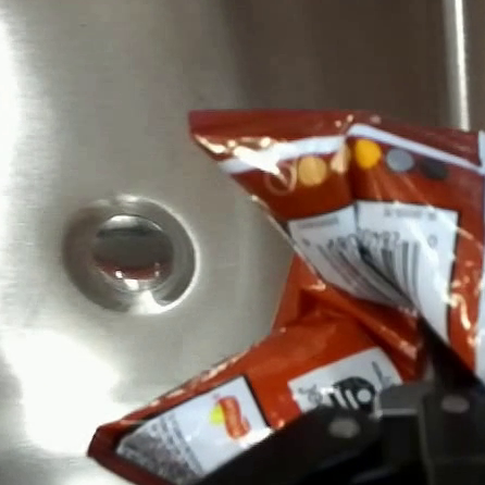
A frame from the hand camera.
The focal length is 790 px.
[request] Between the claim that the packet located at (451, 227) is further left than the drain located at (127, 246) and the claim that the drain is further left than the packet located at (451, 227), which is correct, the second claim or the first claim?
[reply] the second claim
[request] If this photo were printed on thin paper and viewed through the back against a light, would the drain appear to the left or right of the packet located at (451, 227)?
[reply] right
